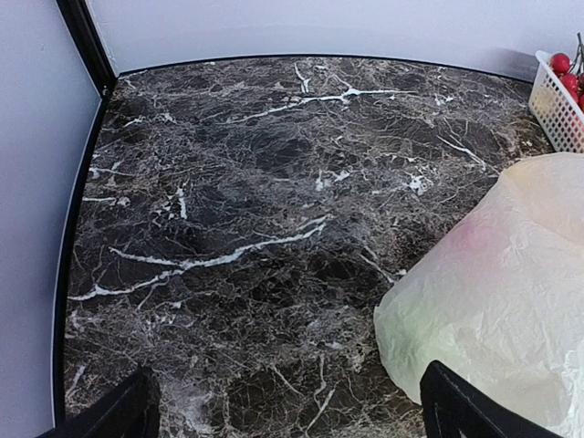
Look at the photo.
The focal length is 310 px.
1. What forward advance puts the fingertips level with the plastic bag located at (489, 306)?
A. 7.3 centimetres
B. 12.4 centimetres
A
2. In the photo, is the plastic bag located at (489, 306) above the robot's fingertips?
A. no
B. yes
B
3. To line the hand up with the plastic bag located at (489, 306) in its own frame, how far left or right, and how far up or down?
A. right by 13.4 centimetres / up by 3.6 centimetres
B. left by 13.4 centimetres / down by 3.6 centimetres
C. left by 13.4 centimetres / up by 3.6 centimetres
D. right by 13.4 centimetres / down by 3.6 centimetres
D
